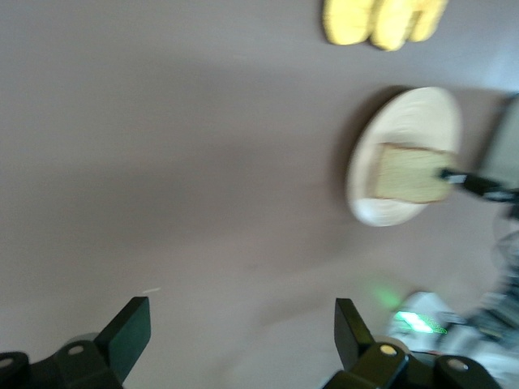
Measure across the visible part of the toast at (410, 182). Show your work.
Physical span ≈ 11.3 cm
Edges: (408, 201), (416, 148)
Span in the image = √((416 − 408)² + (201 − 148)²) = 54 px
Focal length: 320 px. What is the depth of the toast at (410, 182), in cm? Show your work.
Distance = focal length × physical span ÷ span in the image = 320 × 11.3 ÷ 54 = 67.0 cm
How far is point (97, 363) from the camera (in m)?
0.10
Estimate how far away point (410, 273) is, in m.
0.96
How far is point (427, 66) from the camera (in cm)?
62.5
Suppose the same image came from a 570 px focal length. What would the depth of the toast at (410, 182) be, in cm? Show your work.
Distance = focal length × physical span ÷ span in the image = 570 × 11.3 ÷ 54 = 119.3 cm
